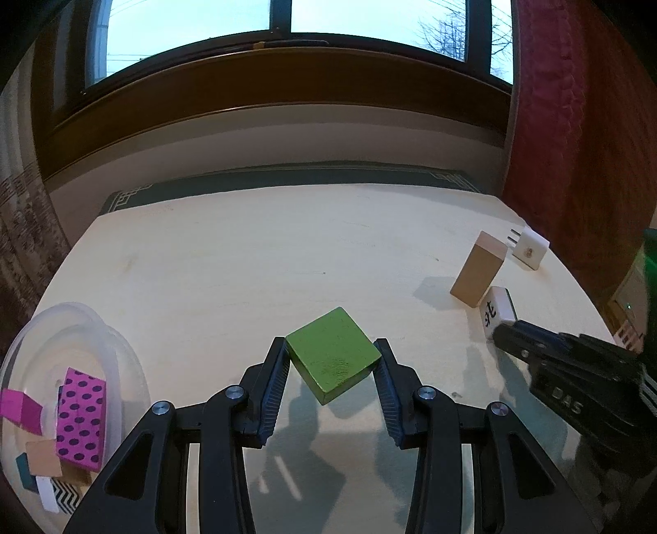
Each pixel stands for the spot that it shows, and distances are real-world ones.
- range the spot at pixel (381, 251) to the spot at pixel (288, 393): 166 mm.
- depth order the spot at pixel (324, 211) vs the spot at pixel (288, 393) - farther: The spot at pixel (324, 211).
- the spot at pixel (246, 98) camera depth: 334 mm.
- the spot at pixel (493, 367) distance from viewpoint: 158 mm.
